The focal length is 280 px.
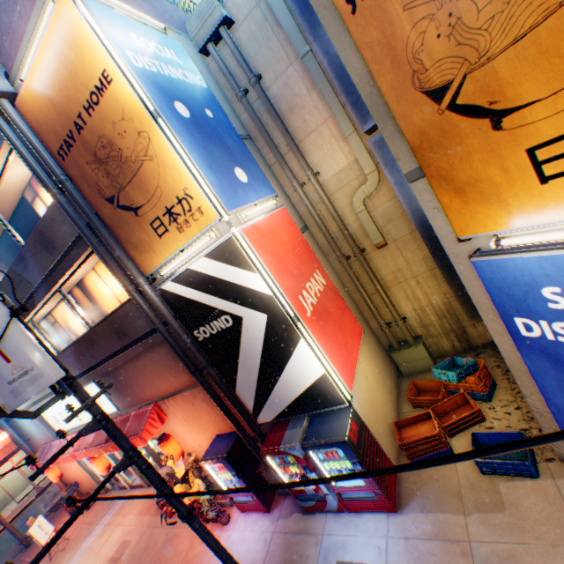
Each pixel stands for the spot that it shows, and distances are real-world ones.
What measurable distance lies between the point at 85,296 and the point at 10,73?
636cm

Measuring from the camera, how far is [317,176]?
795 cm

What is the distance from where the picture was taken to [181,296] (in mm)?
6445

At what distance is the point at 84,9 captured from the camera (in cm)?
466

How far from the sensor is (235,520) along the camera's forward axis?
8070 millimetres

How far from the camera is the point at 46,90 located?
5438 millimetres

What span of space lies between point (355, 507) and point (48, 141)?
33.8ft

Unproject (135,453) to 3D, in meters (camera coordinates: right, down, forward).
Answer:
(-2.85, 3.33, 5.48)

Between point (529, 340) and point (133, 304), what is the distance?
812 centimetres

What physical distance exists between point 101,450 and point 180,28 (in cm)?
1322

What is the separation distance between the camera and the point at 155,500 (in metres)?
11.2

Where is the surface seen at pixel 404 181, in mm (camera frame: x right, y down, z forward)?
(2461, -2002, 5645)

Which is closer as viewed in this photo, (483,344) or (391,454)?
(391,454)

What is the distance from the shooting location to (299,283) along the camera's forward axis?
6.52 metres

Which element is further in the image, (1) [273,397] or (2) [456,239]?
(1) [273,397]

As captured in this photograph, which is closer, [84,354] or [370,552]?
[370,552]

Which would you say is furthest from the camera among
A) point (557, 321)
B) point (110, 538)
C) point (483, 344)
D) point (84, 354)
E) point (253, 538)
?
point (110, 538)

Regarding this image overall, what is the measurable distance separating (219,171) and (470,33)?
14.8 feet

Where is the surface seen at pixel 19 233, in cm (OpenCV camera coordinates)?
(-901, -168, 969)

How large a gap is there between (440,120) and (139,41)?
5.97 metres

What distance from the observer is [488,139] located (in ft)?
9.11

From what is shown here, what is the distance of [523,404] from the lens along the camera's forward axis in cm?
624

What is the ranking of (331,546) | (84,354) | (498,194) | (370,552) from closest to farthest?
(498,194)
(370,552)
(331,546)
(84,354)
